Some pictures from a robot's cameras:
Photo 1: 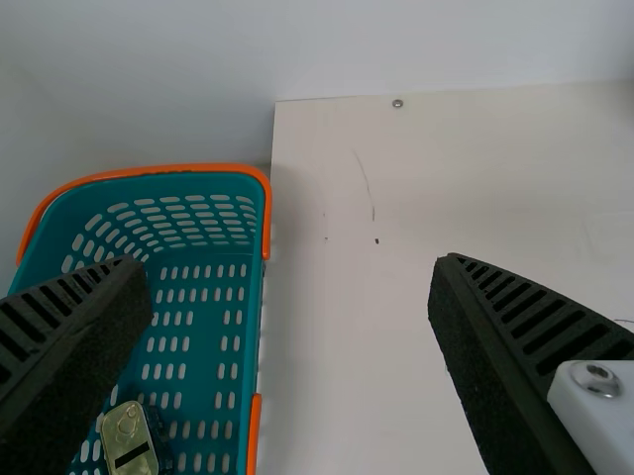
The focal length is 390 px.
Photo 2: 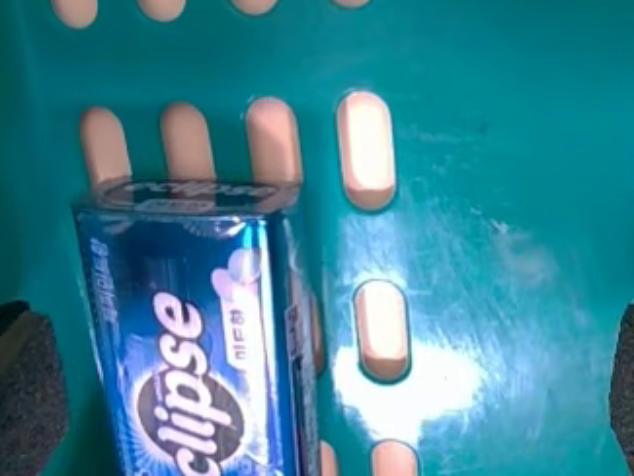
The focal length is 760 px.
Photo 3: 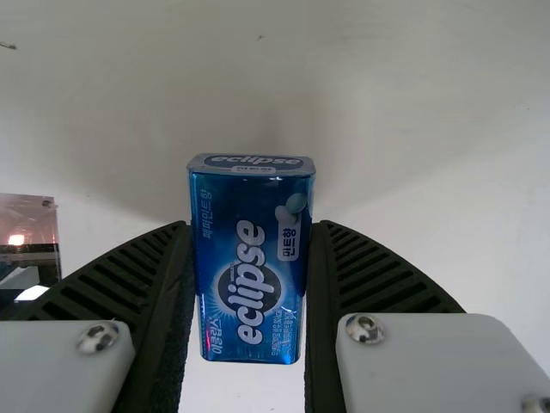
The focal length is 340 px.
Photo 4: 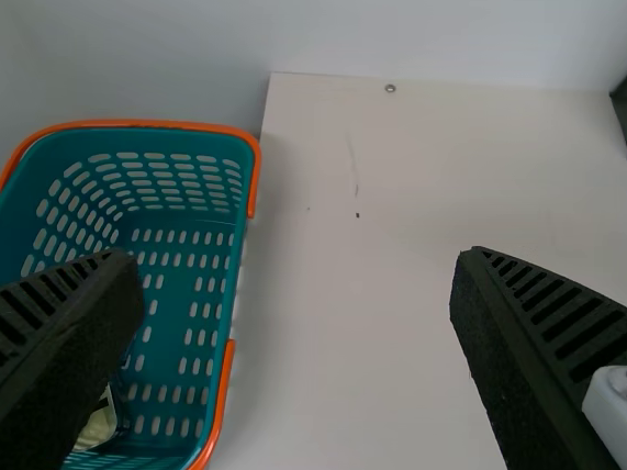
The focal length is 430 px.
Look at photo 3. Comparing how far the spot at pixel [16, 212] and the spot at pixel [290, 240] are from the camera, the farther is the spot at pixel [16, 212].
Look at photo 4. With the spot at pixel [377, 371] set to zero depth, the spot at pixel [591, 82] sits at 155 millimetres.
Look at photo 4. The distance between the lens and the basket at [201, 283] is 618 millimetres.
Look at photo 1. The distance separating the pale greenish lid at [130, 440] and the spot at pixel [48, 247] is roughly 247 millimetres.
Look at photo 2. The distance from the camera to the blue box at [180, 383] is 144 millimetres.
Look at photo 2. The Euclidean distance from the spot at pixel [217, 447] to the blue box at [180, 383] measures 15 millimetres.
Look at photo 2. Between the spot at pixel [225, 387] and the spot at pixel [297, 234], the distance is 31 millimetres.
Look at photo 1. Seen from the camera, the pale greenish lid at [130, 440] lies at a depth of 455 millimetres.
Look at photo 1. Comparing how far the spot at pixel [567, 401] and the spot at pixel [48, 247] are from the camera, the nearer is the spot at pixel [567, 401].
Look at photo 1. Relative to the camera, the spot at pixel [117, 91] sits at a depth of 541 millimetres.
